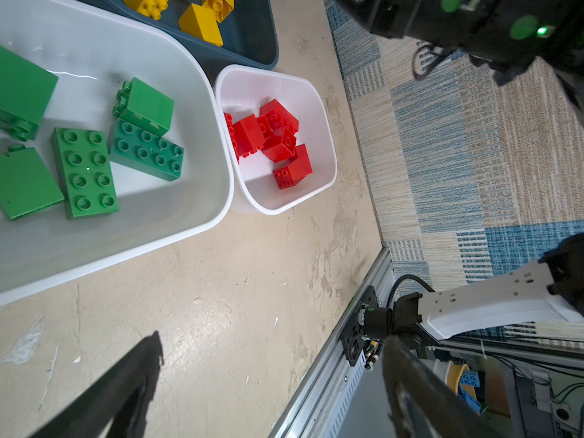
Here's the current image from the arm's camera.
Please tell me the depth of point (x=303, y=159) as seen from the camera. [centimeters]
That's 40.9 centimeters.
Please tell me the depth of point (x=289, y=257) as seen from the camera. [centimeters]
That's 40.9 centimeters.
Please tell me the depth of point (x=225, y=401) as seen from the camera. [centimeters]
That's 28.1 centimeters.
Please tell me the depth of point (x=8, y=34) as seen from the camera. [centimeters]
That's 14.4 centimeters.
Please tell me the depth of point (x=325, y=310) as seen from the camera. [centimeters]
That's 47.4 centimeters.
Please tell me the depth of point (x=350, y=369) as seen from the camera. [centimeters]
That's 51.5 centimeters.
